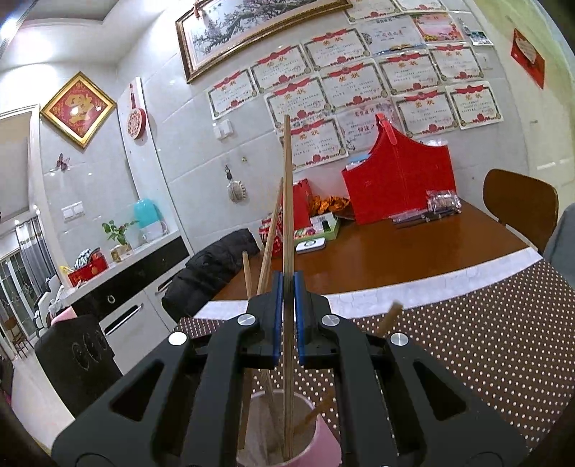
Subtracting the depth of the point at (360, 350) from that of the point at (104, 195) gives one hundred four centimetres.
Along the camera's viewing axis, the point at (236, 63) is ninety centimetres out.
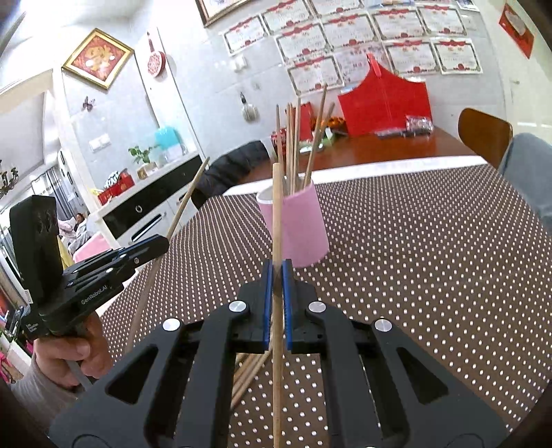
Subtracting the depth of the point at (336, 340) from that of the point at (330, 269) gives twenty-one centimetres.
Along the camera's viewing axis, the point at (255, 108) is one hundred eighteen centimetres out.
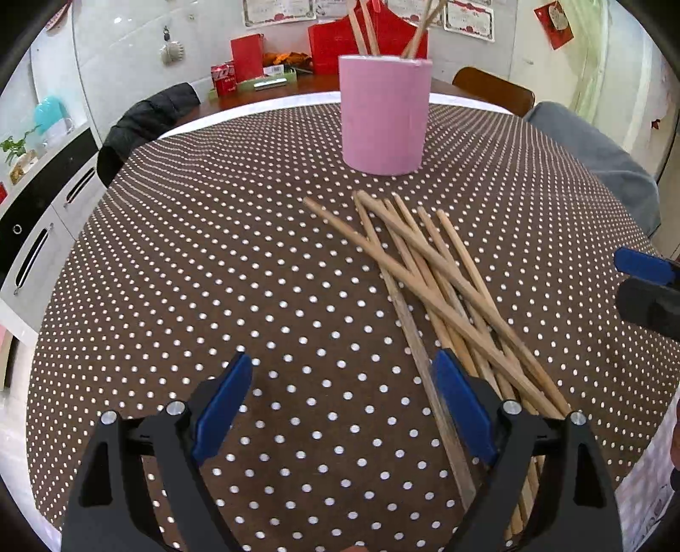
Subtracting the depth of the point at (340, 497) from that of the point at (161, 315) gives six centimetres.
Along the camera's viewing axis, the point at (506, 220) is nineteen centimetres out.
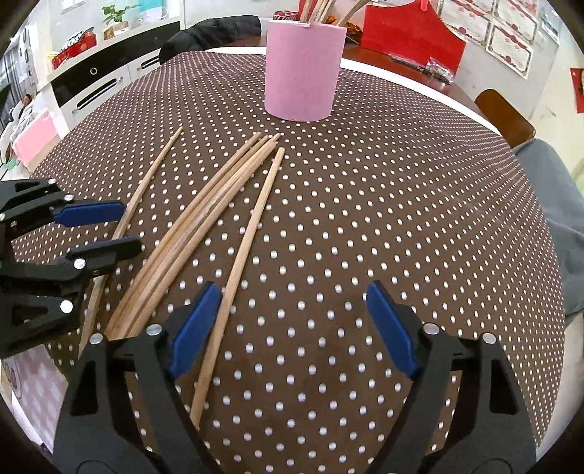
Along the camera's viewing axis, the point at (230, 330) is eleven centimetres out.
